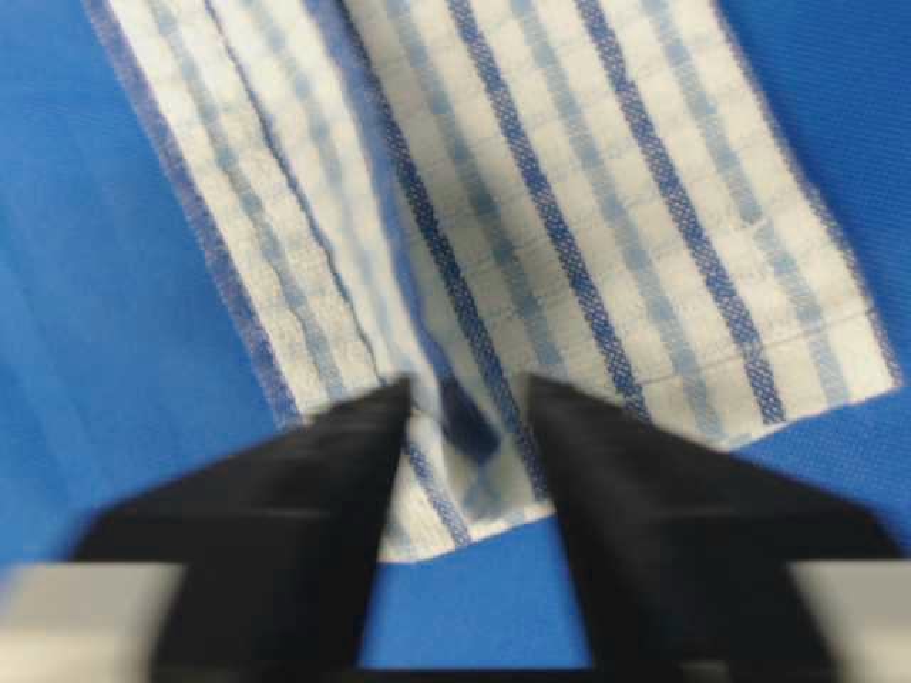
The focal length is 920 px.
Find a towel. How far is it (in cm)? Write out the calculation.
Location: (466, 195)
Edge pixels: (222, 297), (757, 90)
Span in the image = √((757 − 222)² + (297 − 90)²) = 574 px
Real span ≈ 14.0 cm
Depth = focal length × real span / span in the image = 920 × 14.0 / 574 = 22.4 cm
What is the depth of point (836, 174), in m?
0.203
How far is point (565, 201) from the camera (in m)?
0.219
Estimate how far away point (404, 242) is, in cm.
22.5
